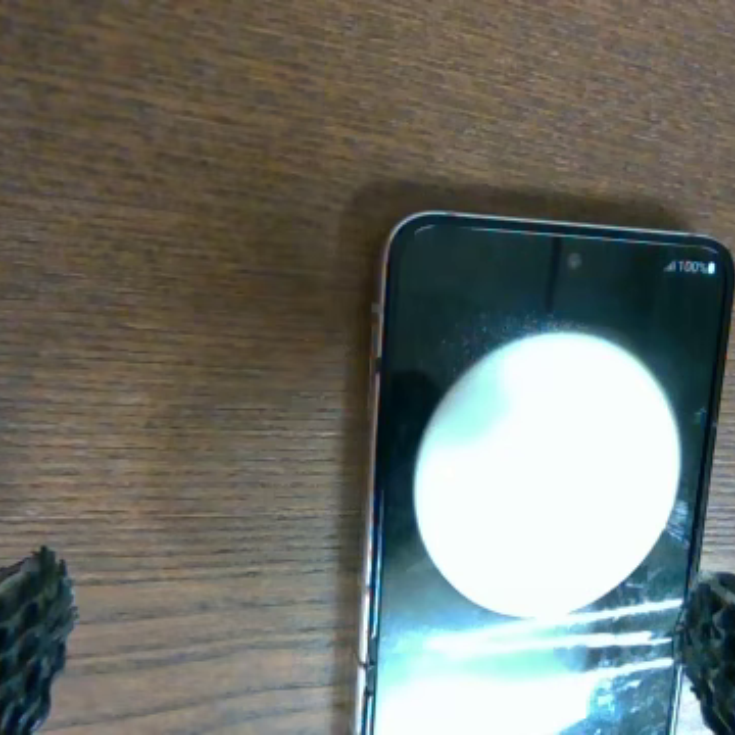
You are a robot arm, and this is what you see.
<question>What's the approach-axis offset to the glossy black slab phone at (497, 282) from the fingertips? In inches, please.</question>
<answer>1.7</answer>
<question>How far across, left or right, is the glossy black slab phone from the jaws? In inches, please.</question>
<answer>right: 0.8</answer>
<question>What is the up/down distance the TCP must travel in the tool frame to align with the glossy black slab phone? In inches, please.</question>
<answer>up: 1.3</answer>
